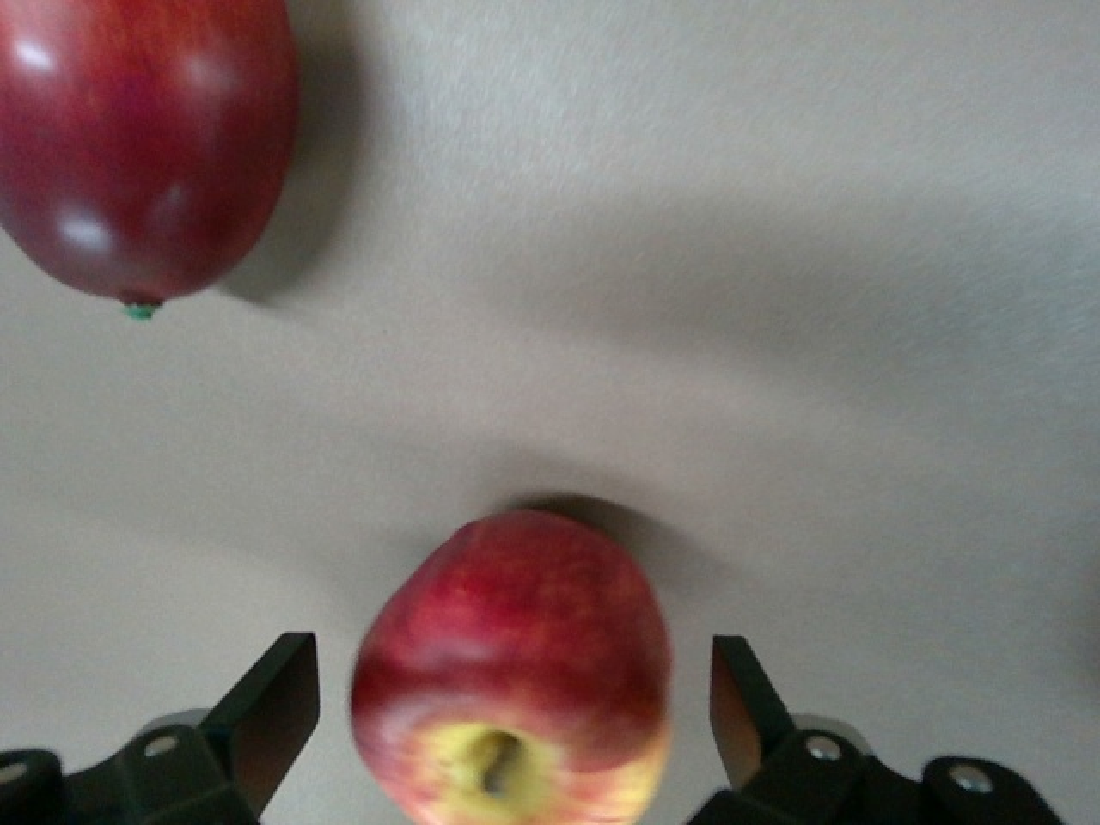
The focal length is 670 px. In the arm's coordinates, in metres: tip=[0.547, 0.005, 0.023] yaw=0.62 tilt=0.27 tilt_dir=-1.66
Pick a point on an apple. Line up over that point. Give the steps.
Apple: pixel (509, 686)
Where the gripper would land: (513, 671)
Gap right in the image ≈ 0.008 m
Gap up in the image ≈ 0.024 m (as if seen from straight overhead; perspective puts the point's pixel below the landing spot)
Image right, in the arm's axes = (cos(yaw), sin(yaw)) = (cos(0.62), sin(0.62)) = (0.814, 0.581)
Image up, in the arm's axes = (-sin(yaw), cos(yaw)) = (-0.581, 0.814)
Move = gap right × image right + gap up × image up = 0.008 × (0.814, 0.581) + 0.024 × (-0.581, 0.814) = (-0.007, 0.024) m
Goal = tip + move = (0.547, 0.005) + (-0.007, 0.024) = (0.540, 0.029) m
Distance to move = √((-0.007)² + 0.024²) = 0.025 m
Lined up before the move (within 0.02 m)? 0.025 ≥ 0.02, so no
